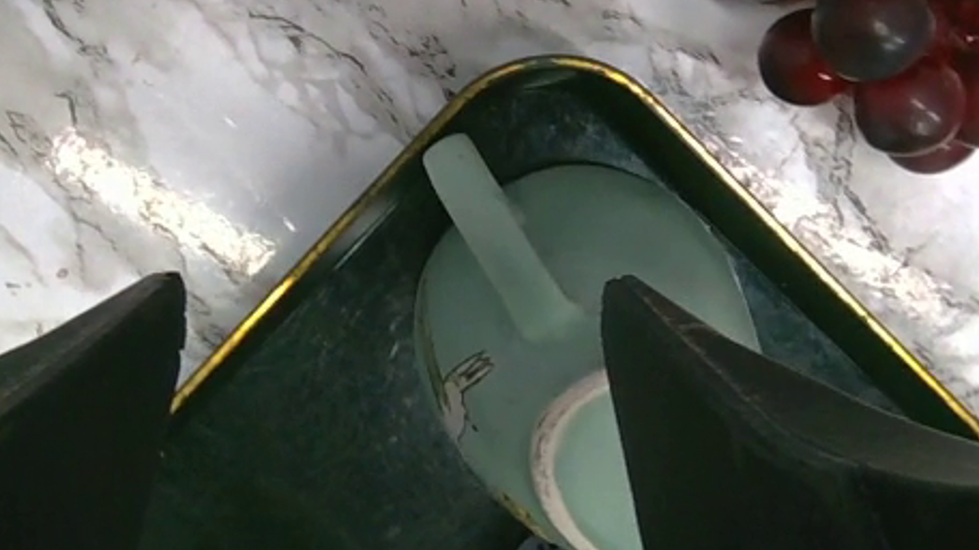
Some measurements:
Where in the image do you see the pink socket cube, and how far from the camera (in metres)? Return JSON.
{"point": null, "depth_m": null}

